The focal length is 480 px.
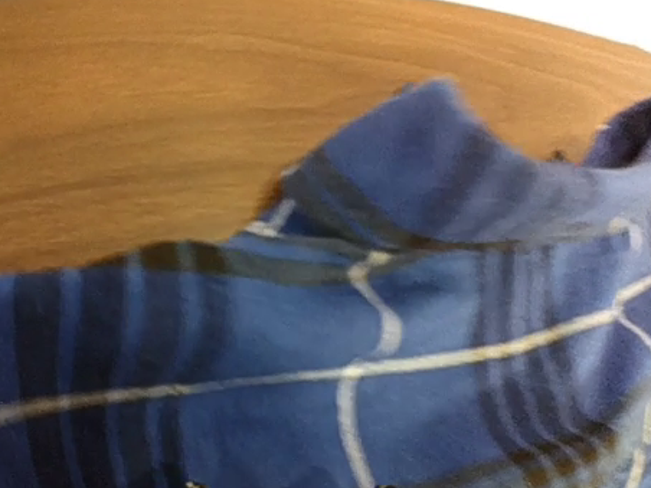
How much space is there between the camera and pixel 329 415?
12.3 centimetres

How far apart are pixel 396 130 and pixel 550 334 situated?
0.088 metres

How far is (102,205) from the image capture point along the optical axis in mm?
125

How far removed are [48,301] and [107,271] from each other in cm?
1.8

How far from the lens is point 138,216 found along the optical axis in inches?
5.02

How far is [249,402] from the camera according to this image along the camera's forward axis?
119mm

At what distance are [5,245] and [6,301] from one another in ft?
0.054

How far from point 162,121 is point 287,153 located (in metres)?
0.040

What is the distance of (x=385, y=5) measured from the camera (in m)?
0.184

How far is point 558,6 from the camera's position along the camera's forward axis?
0.775 feet

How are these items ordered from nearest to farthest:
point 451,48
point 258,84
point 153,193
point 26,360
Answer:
point 26,360
point 153,193
point 258,84
point 451,48

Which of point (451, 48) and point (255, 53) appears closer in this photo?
point (255, 53)

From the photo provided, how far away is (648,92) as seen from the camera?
24.9 centimetres

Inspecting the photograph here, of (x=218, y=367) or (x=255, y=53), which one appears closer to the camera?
(x=218, y=367)

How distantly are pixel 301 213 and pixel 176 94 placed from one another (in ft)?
0.179

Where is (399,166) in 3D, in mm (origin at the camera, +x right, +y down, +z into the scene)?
(23, -24, 150)

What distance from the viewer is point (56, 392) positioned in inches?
4.12

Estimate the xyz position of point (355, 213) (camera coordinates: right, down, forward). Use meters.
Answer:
(0.009, -0.009, 0.143)

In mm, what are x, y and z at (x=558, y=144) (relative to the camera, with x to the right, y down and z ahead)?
(104, -44, 196)

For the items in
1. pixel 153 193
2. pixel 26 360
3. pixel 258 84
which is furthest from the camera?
pixel 258 84

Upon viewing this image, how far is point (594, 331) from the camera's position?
16.3 centimetres

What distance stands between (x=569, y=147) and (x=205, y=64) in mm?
159

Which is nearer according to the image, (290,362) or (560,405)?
(290,362)
